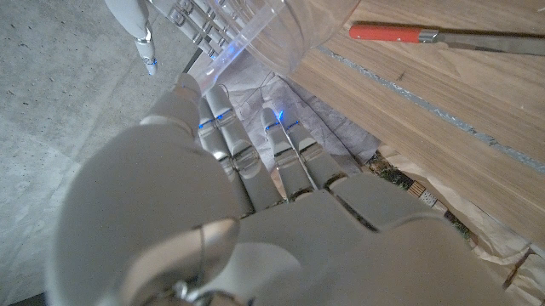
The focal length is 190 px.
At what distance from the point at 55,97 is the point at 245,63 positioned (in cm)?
61.7

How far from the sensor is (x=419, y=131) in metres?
0.35

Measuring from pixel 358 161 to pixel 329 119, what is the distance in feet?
0.47

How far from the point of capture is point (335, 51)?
1.079 ft

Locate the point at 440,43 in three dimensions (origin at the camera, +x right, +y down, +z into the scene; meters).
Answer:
(0.172, -0.104, 0.190)

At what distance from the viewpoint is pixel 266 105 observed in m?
0.67

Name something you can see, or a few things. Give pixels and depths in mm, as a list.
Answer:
- red-handled table knife (443,36): 175 mm

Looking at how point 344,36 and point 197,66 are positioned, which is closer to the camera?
point 344,36

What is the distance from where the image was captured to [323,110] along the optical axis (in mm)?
599

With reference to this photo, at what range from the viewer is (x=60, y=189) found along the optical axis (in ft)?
2.55

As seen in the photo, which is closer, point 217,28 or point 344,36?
point 344,36

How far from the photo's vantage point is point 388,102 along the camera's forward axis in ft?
1.12

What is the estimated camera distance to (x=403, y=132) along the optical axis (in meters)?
0.40

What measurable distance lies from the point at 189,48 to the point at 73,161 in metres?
0.62

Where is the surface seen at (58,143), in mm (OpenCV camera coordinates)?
(-743, -46, 676)

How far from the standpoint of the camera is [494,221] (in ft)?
1.43

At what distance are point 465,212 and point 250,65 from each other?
0.74 metres

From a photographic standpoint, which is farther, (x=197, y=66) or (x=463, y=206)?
(x=197, y=66)
